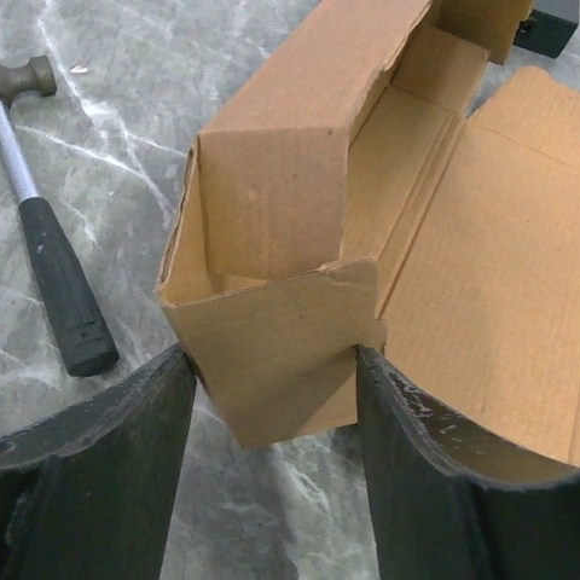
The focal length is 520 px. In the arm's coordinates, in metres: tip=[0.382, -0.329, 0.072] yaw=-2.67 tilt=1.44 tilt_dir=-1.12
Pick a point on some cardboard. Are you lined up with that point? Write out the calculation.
Cardboard: pixel (412, 228)
Spot straight below the gripper: (274, 354)
Error right in the picture ≈ 0.067 m
Error up in the picture ≈ 0.095 m
Picture right, in the arm's axes = (cos(yaw), sin(yaw)) = (cos(-2.67), sin(-2.67)) = (-0.891, -0.454)
Picture up, in the arm's axes = (-sin(yaw), cos(yaw)) = (0.454, -0.891)
Move = error right · picture right + error up · picture up = 0.067 · (-0.891, -0.454) + 0.095 · (0.454, -0.891) = (-0.017, -0.115) m
Goal = tip + move = (0.382, -0.329) + (-0.017, -0.115) = (0.365, -0.444) m
Length of the move = √((-0.017)² + (-0.115)²) = 0.116 m
Lined up (within 0.02 m)? 0.116 ≥ 0.02, so no
